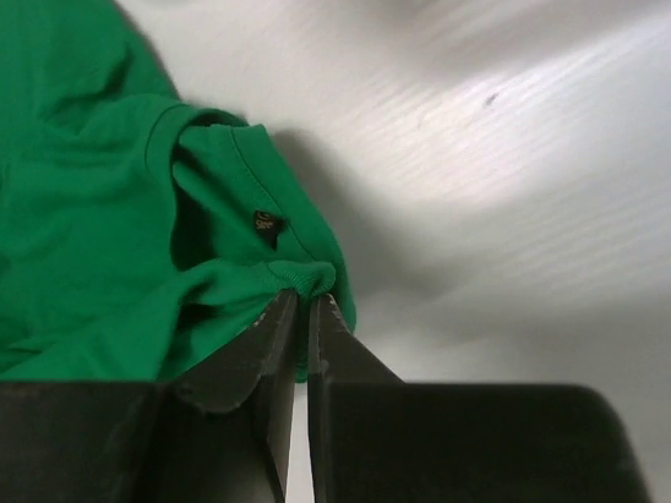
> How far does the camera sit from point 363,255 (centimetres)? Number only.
22
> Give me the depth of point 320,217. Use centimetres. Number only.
19
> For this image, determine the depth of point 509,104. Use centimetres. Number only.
18
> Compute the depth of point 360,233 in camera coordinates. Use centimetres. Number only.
22
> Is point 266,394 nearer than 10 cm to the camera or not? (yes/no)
yes
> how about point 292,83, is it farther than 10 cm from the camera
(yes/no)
yes
